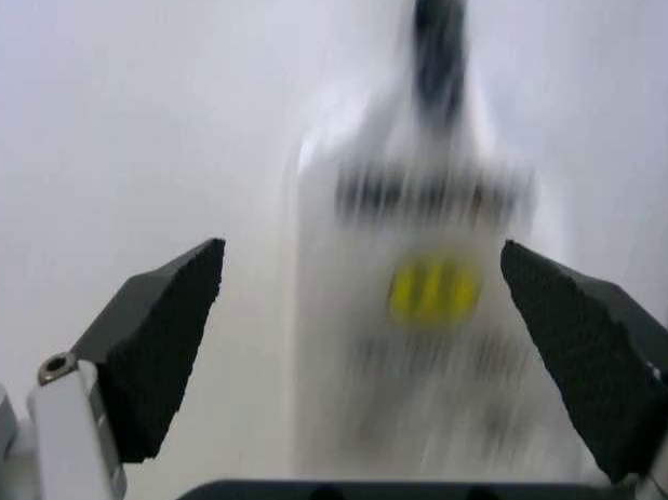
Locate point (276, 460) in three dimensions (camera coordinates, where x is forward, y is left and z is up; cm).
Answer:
(44.3, 7.3, -20.0)

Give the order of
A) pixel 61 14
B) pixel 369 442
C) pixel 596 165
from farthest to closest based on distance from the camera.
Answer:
pixel 596 165
pixel 369 442
pixel 61 14

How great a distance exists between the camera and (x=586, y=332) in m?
0.087

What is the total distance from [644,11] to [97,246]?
71.5 centimetres

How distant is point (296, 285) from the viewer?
0.408 m

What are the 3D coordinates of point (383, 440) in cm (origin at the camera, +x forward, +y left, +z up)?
(40.2, -5.6, -16.4)

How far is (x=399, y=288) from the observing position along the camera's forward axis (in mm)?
403

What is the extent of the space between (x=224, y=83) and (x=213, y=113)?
25 millimetres

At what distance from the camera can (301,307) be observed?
0.376 m

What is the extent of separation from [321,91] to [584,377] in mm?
336

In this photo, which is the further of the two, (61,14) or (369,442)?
(369,442)

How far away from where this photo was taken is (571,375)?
93 mm

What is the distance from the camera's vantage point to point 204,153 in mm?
357

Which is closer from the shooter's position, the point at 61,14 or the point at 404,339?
the point at 61,14

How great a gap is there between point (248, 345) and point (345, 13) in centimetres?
29.5

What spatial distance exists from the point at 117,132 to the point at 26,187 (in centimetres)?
8.9

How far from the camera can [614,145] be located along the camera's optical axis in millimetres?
506

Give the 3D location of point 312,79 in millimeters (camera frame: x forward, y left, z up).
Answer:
(373, 22, 137)

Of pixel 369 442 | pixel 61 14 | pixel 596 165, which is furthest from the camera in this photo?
pixel 596 165

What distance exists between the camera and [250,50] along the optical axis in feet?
1.154

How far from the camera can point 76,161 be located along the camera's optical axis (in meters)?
0.328

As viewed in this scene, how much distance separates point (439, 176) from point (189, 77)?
0.902 ft

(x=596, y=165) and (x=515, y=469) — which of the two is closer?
(x=515, y=469)
